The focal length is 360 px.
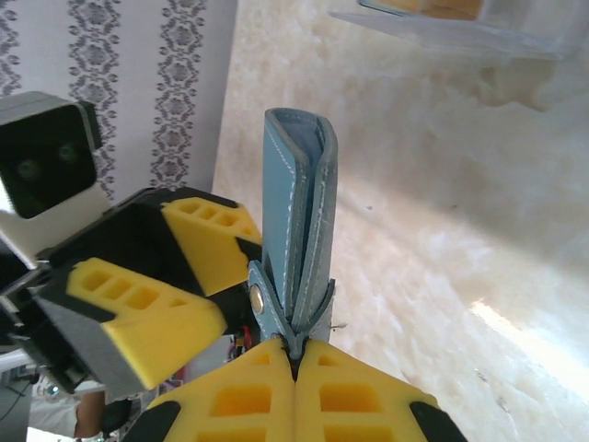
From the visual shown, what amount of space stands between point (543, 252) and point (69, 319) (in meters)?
0.208

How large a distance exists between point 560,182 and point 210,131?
628mm

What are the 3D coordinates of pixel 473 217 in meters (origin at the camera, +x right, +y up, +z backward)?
(0.102, 0.004, -0.205)

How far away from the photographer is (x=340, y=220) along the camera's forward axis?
31.8cm

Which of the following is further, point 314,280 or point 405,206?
point 405,206

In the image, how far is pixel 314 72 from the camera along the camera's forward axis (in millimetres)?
362

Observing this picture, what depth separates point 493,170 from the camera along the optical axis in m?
0.195

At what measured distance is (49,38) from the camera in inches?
21.45

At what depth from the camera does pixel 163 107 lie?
650mm

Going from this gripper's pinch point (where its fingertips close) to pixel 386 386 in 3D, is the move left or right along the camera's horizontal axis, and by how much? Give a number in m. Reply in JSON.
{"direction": "right", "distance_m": 0.017}

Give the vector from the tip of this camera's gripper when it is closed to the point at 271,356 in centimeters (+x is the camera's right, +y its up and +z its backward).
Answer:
(-0.6, 0.6, 1.3)

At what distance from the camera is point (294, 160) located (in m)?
0.083

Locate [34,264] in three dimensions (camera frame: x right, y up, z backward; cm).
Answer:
(-12.2, -1.9, -16.8)

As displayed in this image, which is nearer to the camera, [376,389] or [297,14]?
[376,389]

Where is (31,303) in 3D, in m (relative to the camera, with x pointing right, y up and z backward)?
(-0.117, -0.035, -0.159)

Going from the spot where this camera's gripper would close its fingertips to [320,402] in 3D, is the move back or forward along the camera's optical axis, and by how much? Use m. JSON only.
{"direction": "back", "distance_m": 0.030}

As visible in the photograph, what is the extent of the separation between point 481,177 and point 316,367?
170 mm

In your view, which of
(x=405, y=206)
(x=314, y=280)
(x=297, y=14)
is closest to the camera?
(x=314, y=280)

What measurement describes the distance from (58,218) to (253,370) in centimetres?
14.5

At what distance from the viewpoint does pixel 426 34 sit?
0.230 meters

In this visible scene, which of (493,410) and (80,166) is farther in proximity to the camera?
(493,410)

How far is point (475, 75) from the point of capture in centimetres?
20.5

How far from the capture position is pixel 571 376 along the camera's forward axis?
161 mm

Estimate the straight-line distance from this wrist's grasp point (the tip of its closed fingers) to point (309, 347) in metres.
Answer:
0.011

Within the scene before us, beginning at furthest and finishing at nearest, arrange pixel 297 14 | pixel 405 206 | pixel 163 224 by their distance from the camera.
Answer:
1. pixel 297 14
2. pixel 405 206
3. pixel 163 224

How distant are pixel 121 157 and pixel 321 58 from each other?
0.456 m

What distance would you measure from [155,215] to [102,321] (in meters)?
0.074
